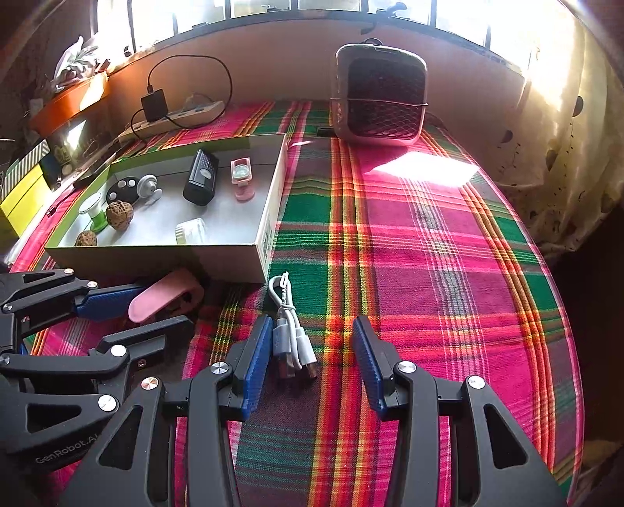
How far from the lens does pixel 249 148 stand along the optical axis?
215 mm

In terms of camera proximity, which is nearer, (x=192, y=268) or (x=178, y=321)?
(x=178, y=321)

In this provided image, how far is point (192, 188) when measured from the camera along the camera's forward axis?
0.176 meters

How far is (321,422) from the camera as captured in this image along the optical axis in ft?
0.318

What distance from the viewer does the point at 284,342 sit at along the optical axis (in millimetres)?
111

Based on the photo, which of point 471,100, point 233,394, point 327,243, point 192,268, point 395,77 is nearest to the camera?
point 233,394

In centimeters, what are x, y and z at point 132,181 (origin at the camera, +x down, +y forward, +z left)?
(-8.8, 20.1, 19.7)

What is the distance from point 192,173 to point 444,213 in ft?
0.741

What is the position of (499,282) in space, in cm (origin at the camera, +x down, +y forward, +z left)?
(1.6, 14.2, -14.6)

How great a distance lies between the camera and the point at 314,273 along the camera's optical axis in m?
0.151

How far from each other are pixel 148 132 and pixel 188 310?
1.484 ft

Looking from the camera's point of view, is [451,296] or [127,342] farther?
[451,296]

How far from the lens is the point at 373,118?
0.233m

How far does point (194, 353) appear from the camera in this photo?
117 millimetres

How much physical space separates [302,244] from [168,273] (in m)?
0.094

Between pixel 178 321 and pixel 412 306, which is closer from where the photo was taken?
pixel 178 321

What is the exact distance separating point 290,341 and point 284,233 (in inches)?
3.36

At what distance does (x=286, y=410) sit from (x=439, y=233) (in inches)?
6.63

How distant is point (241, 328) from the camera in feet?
0.418

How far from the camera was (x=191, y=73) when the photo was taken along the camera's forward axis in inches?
14.62

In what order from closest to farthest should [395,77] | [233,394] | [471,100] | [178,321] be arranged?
[233,394]
[178,321]
[395,77]
[471,100]

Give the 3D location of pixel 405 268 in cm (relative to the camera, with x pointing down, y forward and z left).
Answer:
(0.4, 15.3, -6.4)

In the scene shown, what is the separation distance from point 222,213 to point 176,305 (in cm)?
9.0
